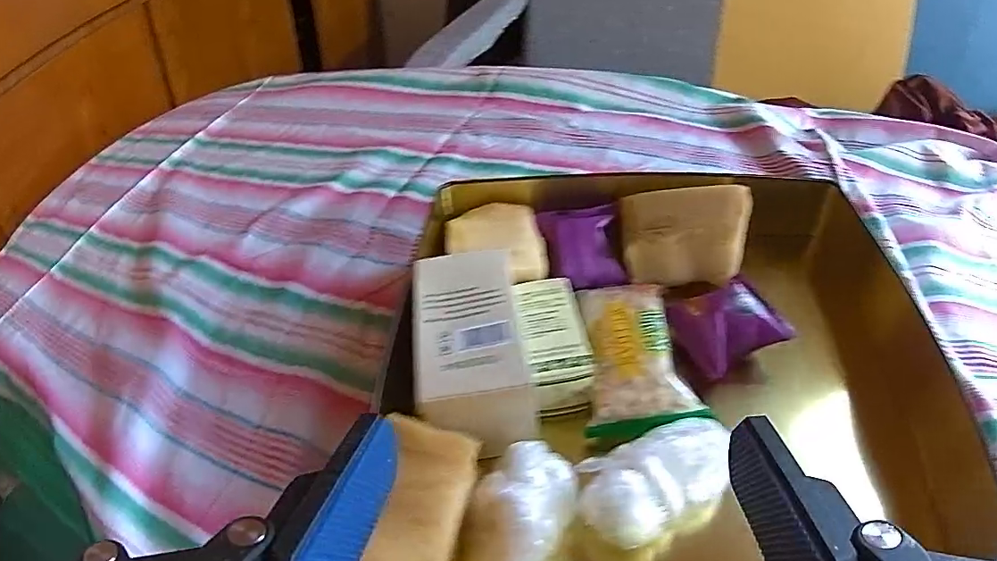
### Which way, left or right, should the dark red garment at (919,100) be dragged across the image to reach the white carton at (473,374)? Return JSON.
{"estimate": "left"}

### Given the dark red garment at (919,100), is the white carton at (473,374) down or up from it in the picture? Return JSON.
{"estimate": "down"}

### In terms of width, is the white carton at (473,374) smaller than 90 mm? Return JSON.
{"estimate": true}

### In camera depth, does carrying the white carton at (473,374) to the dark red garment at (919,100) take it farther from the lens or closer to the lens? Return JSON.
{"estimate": "farther"}

